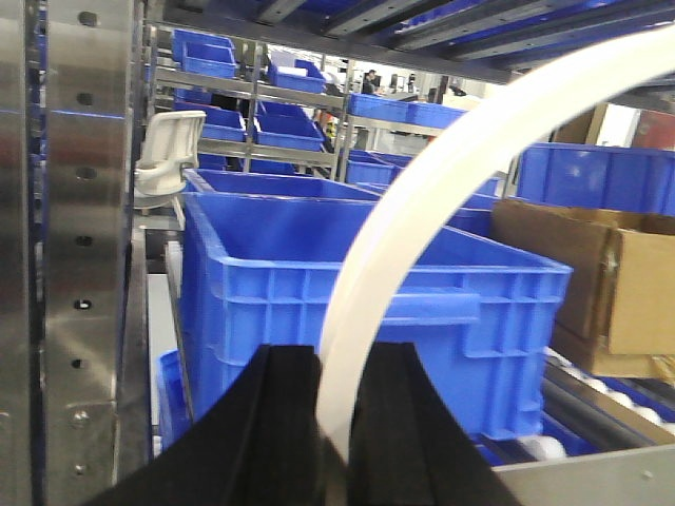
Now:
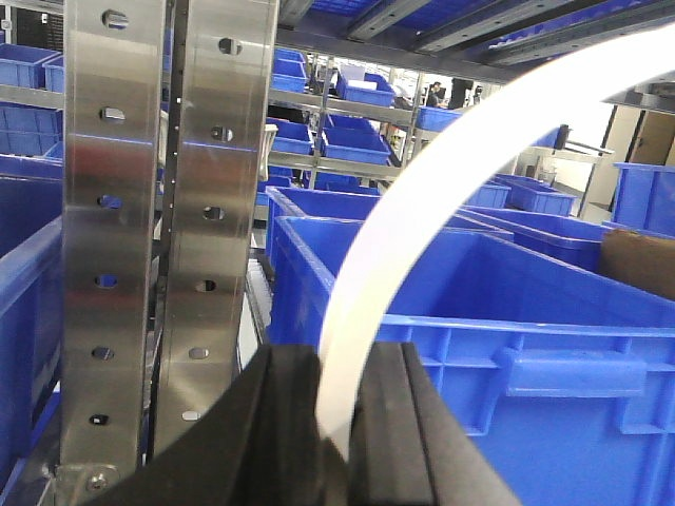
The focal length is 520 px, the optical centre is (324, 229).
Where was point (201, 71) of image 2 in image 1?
[63, 43]
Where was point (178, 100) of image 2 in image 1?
[43, 72]
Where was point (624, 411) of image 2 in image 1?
[467, 338]
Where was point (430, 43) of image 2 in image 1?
[337, 27]
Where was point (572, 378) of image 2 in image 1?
[415, 309]
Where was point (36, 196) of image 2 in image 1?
out of view
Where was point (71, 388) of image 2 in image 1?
out of view
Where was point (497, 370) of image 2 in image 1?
hidden
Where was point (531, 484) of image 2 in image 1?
hidden
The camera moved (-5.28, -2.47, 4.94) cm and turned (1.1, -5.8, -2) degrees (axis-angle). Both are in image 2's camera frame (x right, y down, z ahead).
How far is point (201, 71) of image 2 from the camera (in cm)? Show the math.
In image 1: (63, 43)
Lens distortion: small
Without the rotation = (63, 43) rotated by (-1.1, 5.8, 2) degrees = (133, 54)
Parallax in x = 133 - 201 = -68 px
Pixels from centre = 133 - 324 = -191 px
Depth = (focal length · move right - pixels from centre · move ahead) / parallax = (520 · (-5.28) - (-191) · 4.94) / (-68) = (-2745.6 - (-943.54)) / (-68) = -1802.06 / (-68) = 26.5 cm
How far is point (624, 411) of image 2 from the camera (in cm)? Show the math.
In image 1: (467, 338)
Lens distortion: small
Without the rotation = (467, 338) rotated by (-1.1, 5.8, 2) degrees = (522, 358)
Parallax in x = 522 - 624 = -102 px
Pixels from centre = 522 - 324 = 198 px
Depth = (focal length · move right - pixels from centre · move ahead) / parallax = (520 · (-5.28) - 198 · 4.94) / (-102) = (-2745.6 - 978.12) / (-102) = -3723.72 / (-102) = 36.5 cm
